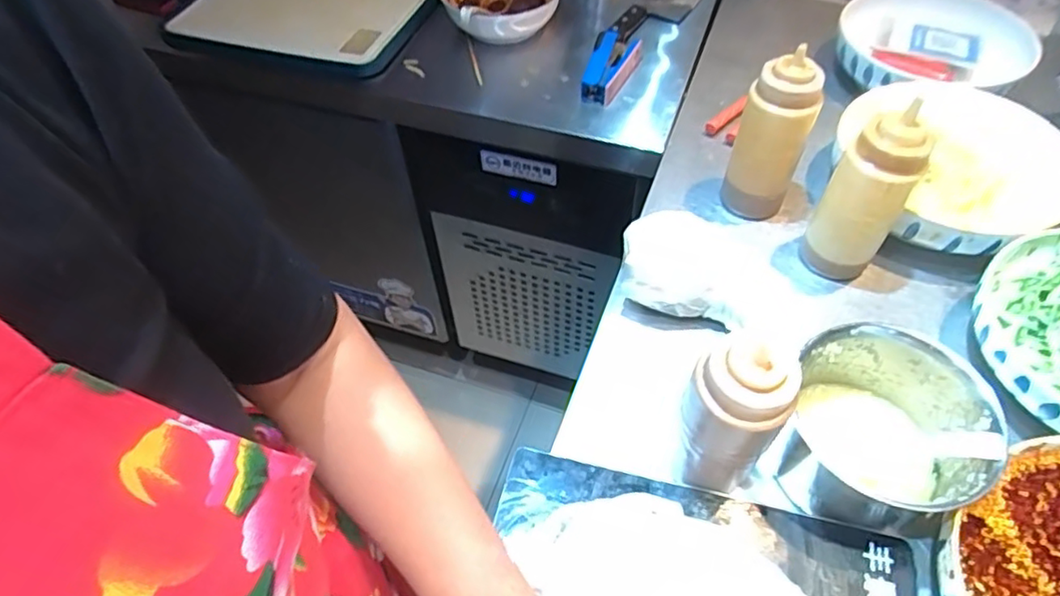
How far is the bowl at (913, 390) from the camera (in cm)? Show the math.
Edges: (782, 454), (1007, 454)
Real size ≈ 17.4 cm
Apparent size = 1007 - 782 = 225 px
Focal length ≈ 620 px
Distance from the camera = focal length × real size / apparent size = 620 × 17.4 / 225 = 47.9 cm
